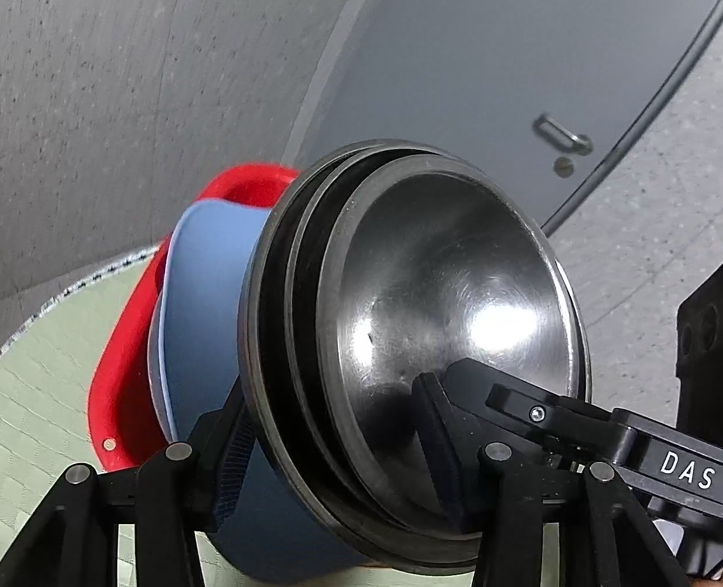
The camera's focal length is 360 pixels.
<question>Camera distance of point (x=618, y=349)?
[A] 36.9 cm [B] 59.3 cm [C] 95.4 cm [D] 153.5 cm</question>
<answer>[B]</answer>
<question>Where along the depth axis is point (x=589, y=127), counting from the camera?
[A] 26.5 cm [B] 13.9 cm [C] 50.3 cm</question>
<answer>[C]</answer>
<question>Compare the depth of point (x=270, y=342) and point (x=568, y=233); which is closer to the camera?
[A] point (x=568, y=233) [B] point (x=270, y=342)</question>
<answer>[B]</answer>
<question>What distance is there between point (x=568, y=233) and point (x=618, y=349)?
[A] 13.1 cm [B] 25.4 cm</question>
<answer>[B]</answer>
